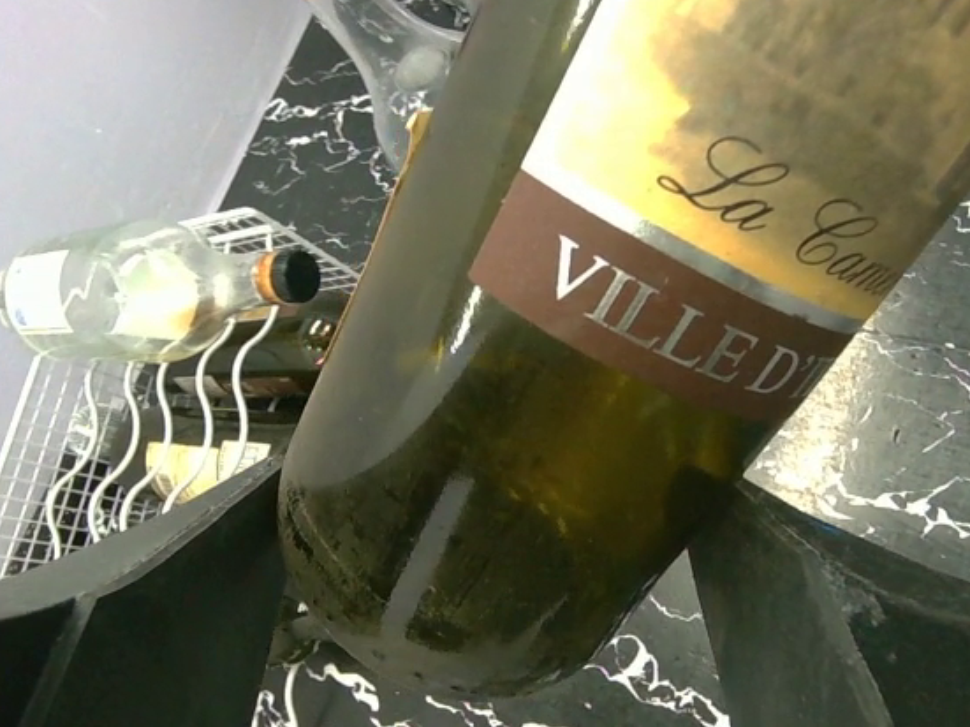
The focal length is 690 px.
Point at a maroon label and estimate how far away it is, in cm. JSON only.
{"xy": [601, 289], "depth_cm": 8.2}
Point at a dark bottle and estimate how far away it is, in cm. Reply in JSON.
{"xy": [284, 363], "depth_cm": 47.1}
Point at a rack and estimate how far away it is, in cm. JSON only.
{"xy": [67, 407], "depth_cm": 66.2}
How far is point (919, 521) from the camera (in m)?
0.318
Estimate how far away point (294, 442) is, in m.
0.120
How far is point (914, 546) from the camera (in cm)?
31.6
